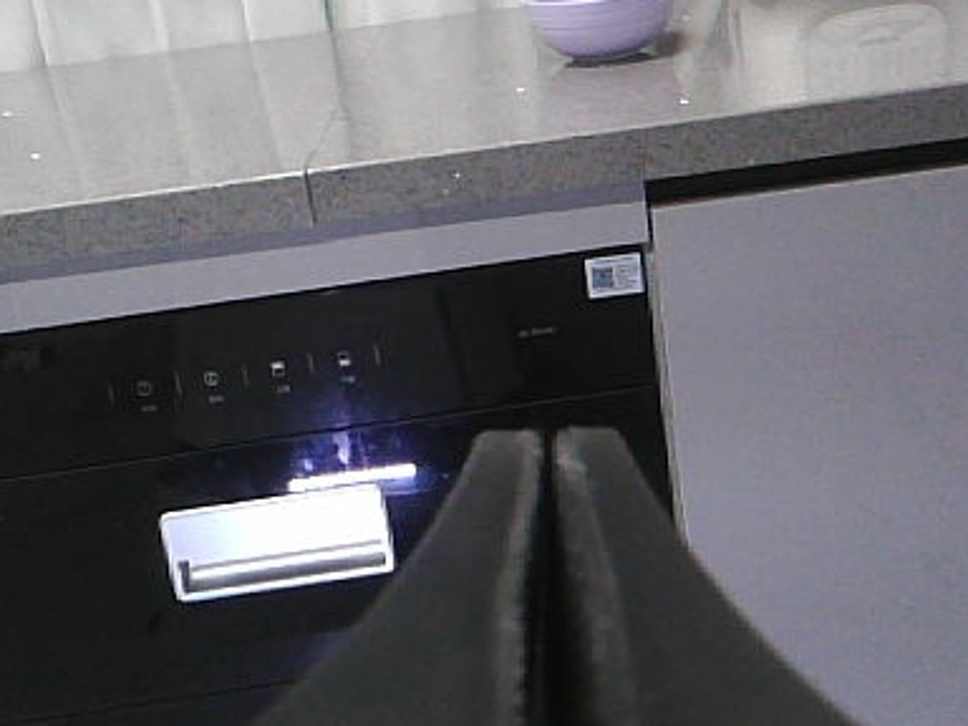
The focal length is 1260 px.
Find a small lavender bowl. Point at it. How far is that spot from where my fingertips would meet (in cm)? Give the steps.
Where the fingertips would meet: pixel (553, 521), depth: about 12.0 cm
Small lavender bowl: pixel (598, 16), depth: about 102.3 cm
Ahead = object depth - fingertip depth = 102.3 - 12.0 = 90.3 cm
Right of the fingertips: about 3.7 cm
Down from the fingertips: about -18.5 cm
Distance = sqrt(ahead^2 + right^2 + down^2) = sqrt(90.3^2 + 3.7^2 + (-18.5)^2) = 92.2 cm
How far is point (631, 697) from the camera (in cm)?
7.5
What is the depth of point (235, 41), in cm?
146.6
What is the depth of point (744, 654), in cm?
8.1
